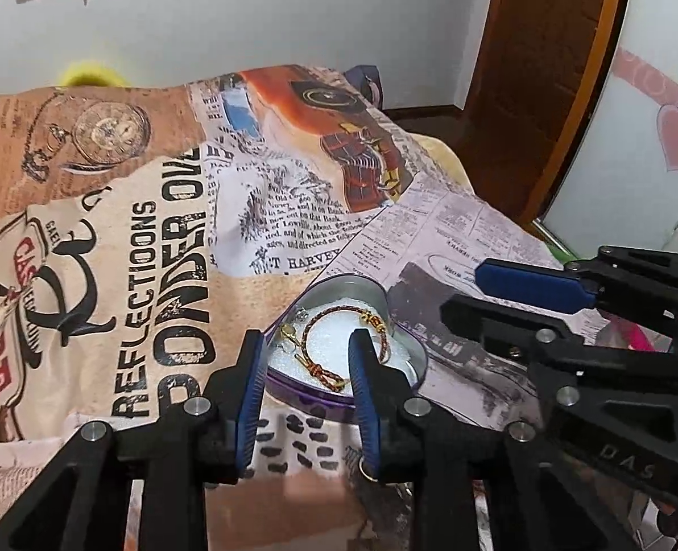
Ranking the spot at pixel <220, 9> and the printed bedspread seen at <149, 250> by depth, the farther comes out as the spot at pixel <220, 9>.
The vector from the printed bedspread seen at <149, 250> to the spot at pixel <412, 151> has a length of 380 millimeters.
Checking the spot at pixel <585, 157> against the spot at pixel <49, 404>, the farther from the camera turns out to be the spot at pixel <585, 157>.
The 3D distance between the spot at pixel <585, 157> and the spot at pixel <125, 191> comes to 1295 millimeters.
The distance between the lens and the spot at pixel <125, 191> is 286 millimeters.
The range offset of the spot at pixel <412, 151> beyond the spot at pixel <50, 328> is 297 millimeters.
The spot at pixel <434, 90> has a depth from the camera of 1885 millimeters.
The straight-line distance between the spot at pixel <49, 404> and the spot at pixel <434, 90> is 2258 millimeters.
